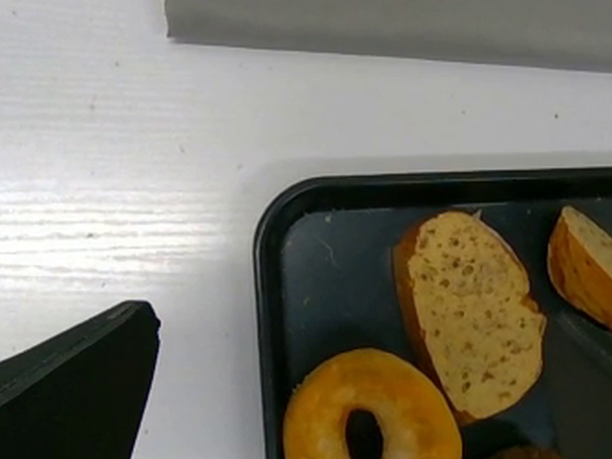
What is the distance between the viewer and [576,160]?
412 millimetres

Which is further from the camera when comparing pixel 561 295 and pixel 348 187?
pixel 561 295

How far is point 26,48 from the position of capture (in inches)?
14.57

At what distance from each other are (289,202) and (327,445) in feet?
0.396

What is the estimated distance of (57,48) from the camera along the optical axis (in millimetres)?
372

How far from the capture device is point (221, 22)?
14.73 inches

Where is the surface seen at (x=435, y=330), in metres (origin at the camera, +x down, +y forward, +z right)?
(0.052, 0.369, 0.068)

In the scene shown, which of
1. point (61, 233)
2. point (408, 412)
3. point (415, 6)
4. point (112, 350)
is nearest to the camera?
point (112, 350)

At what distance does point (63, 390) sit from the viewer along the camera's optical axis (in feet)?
0.359

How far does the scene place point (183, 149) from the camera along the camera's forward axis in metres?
0.379

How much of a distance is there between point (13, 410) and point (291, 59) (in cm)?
31.8

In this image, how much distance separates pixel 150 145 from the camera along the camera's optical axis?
0.376m

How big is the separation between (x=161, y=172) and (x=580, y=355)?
28.7cm

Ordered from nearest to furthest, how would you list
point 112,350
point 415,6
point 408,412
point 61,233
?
point 112,350 → point 408,412 → point 61,233 → point 415,6

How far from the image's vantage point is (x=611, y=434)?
0.105 m

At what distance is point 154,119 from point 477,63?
18.2 cm

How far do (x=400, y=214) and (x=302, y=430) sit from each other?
0.417 feet

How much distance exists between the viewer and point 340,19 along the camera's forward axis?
0.386 metres

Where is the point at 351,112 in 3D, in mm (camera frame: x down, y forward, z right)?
(-64, 393, 25)

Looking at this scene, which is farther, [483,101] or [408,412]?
[483,101]

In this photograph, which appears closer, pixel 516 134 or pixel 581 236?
pixel 581 236

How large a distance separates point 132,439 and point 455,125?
302 mm

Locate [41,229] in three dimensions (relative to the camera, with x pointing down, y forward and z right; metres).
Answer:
(0.000, 0.366, -0.130)
